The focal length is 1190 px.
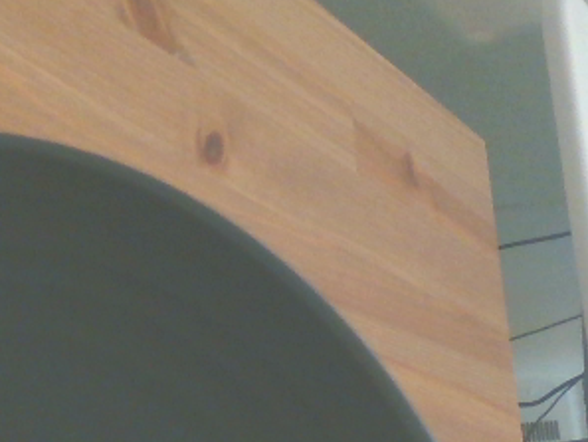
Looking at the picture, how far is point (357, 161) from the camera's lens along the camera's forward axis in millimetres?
582

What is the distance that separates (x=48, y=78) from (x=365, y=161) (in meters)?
0.224

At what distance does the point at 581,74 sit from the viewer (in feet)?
2.878

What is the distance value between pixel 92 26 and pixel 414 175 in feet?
0.832

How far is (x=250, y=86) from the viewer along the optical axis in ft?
1.682

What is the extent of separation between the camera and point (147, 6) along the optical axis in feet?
1.511

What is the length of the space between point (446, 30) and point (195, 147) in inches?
26.52

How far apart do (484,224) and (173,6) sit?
0.953 feet

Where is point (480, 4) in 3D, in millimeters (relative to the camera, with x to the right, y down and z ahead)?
(164, -190, 1062)

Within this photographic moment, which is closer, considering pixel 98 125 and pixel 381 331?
pixel 98 125

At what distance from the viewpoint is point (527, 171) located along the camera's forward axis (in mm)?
1347

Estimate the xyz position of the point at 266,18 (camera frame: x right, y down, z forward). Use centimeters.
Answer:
(-1.2, -9.1, 54.0)

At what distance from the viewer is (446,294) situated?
2.076 ft

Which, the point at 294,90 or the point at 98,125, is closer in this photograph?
the point at 98,125

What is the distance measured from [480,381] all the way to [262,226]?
0.205 metres

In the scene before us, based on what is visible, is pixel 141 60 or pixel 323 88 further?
pixel 323 88

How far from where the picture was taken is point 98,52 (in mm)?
426

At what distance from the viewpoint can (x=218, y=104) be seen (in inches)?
19.18

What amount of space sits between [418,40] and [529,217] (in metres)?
0.414

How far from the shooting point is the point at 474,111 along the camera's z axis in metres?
1.229

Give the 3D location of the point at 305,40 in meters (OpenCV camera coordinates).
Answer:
(0.006, -0.085, 0.567)
